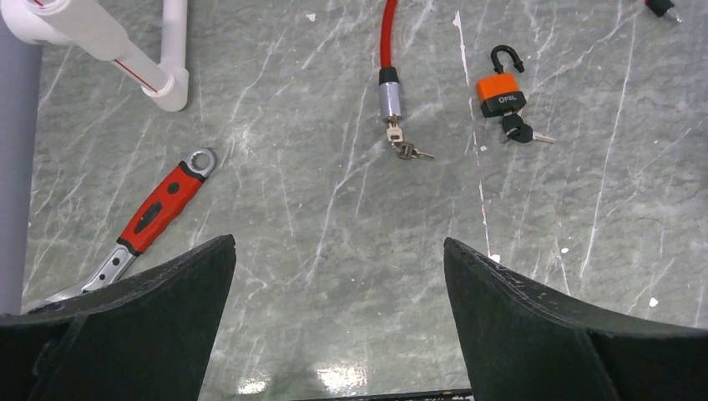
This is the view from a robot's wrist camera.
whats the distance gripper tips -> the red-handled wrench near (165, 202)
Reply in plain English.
The Euclidean distance from the gripper fingertips to the red-handled wrench is 30.3 cm.
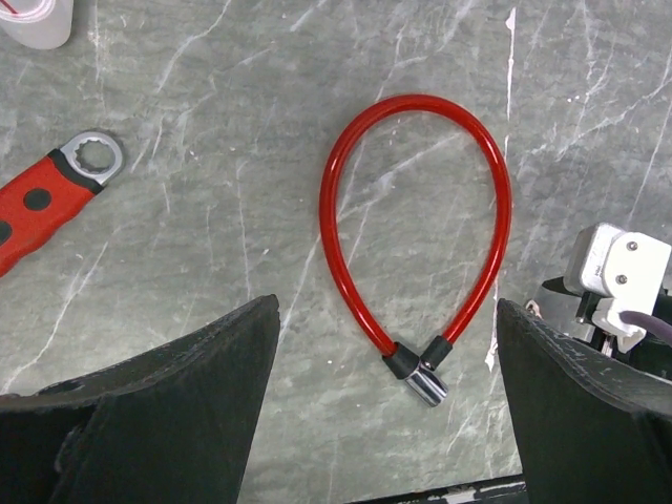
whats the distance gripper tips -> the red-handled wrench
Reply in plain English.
The Euclidean distance from the gripper fingertips to the red-handled wrench is 24.5 cm.
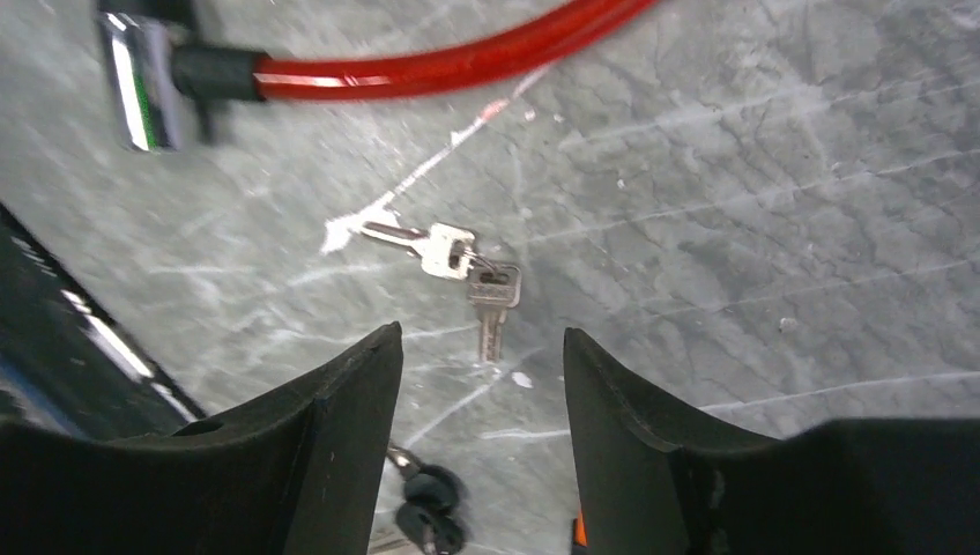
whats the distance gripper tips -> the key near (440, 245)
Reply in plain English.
The Euclidean distance from the gripper fingertips to the key near (440, 245) is 4.5 cm.
